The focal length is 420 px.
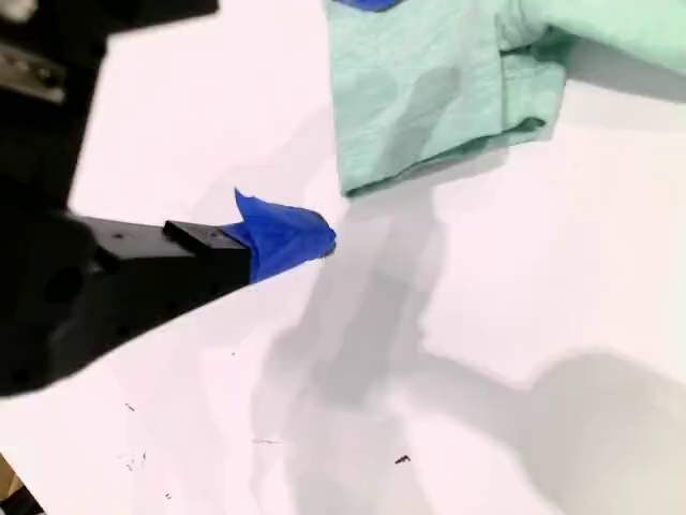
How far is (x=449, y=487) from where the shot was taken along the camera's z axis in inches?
4.39

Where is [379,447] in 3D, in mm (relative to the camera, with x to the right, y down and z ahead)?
(10, 55, 126)

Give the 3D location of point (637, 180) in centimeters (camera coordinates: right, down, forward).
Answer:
(6.4, -1.8, 9.3)

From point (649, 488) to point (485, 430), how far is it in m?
0.034

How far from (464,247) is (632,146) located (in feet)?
0.146

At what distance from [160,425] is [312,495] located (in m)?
0.094

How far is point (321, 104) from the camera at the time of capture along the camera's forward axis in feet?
0.497

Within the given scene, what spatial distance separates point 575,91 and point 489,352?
0.068 m

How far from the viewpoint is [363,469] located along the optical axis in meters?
0.129

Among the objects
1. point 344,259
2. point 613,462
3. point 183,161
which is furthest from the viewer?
point 183,161

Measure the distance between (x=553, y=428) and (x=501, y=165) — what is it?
0.218 ft

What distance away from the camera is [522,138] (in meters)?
0.109

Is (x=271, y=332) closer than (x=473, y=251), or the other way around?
(x=473, y=251)

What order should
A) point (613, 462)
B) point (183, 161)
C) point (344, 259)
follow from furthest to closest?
point (183, 161) → point (344, 259) → point (613, 462)

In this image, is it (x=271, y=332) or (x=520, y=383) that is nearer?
(x=520, y=383)

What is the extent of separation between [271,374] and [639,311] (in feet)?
0.385

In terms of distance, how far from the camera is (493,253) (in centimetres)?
11.1

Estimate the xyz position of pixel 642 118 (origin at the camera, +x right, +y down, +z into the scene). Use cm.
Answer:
(6.6, -3.2, 9.3)

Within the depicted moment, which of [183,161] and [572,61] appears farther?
[183,161]

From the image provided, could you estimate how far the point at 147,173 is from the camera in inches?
8.31

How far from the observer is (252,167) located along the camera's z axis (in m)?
0.172

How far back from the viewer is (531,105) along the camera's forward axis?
0.105 m

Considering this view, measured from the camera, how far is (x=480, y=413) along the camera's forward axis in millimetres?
108
